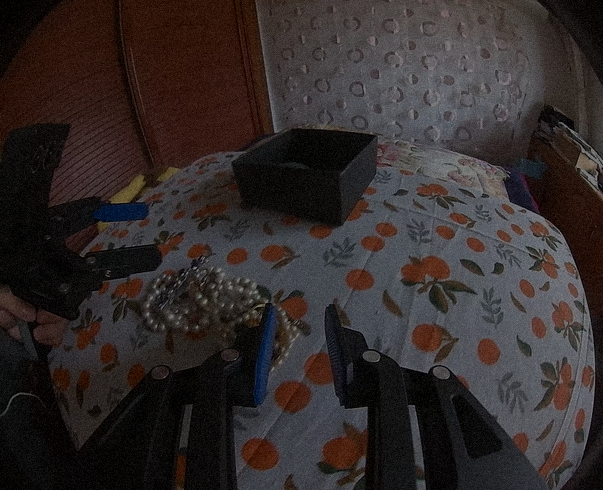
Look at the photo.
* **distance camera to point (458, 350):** 11.9 cm.
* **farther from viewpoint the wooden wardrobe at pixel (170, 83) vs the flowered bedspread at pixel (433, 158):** The flowered bedspread.
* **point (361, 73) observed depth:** 147.4 cm.
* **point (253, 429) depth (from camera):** 10.4 cm.
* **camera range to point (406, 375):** 7.0 cm.
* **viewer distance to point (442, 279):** 16.1 cm.
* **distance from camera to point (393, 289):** 16.3 cm.
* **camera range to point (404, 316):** 14.6 cm.
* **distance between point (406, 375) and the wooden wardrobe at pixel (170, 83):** 112.8 cm.
